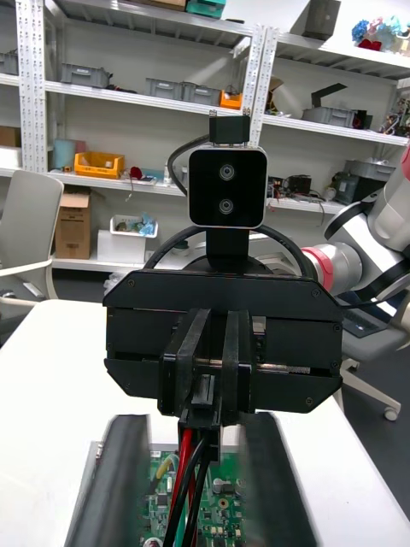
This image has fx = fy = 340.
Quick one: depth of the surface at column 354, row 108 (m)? 2.671 m
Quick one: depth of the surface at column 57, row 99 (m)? 2.381 m
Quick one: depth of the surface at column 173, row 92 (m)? 2.163 m
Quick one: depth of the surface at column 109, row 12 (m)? 2.034 m
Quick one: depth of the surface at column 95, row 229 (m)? 2.765 m
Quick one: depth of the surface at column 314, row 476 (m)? 0.536 m
